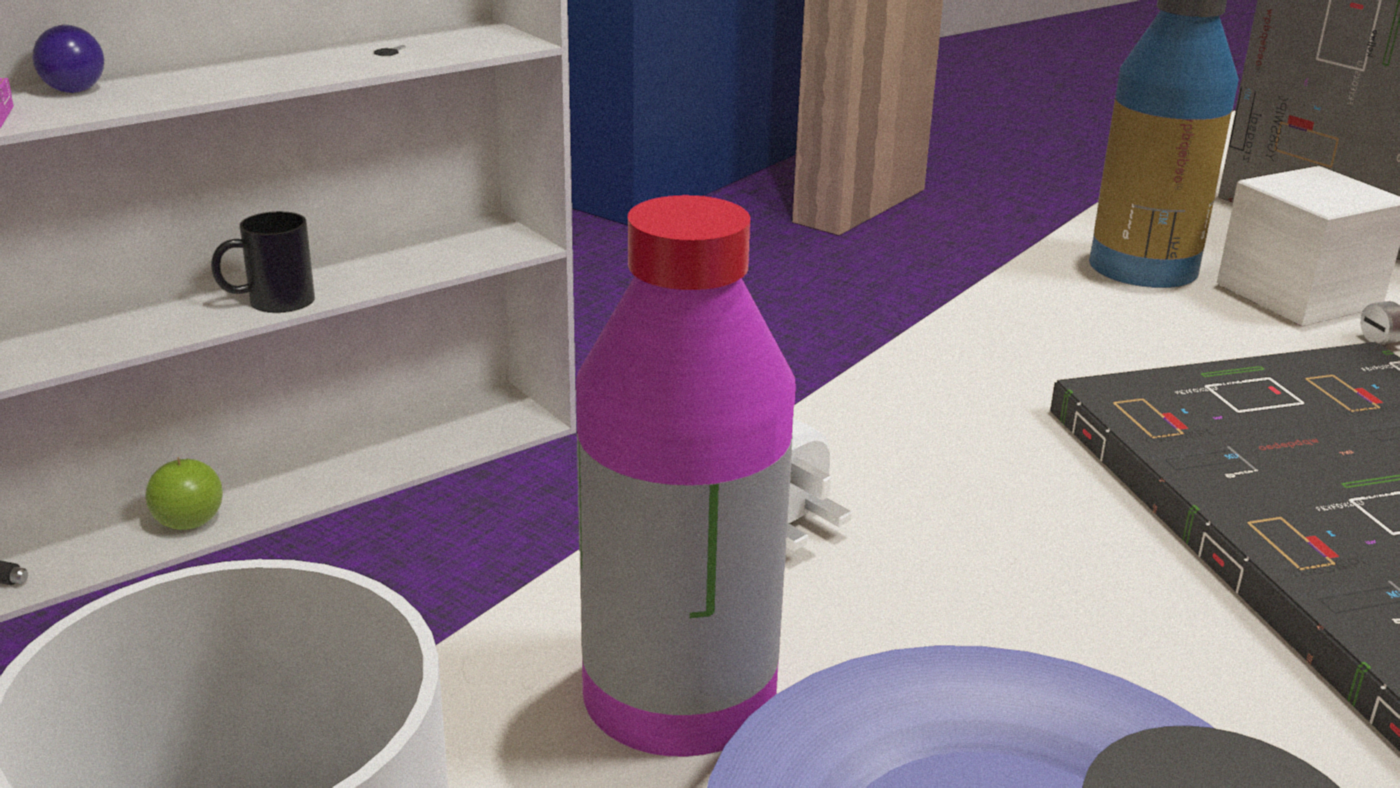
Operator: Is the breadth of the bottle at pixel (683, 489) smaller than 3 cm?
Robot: no
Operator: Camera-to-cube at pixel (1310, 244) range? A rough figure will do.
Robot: ~64 cm
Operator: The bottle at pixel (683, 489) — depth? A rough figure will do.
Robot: ~36 cm
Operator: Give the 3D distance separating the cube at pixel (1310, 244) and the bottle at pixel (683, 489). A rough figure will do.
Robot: ~41 cm
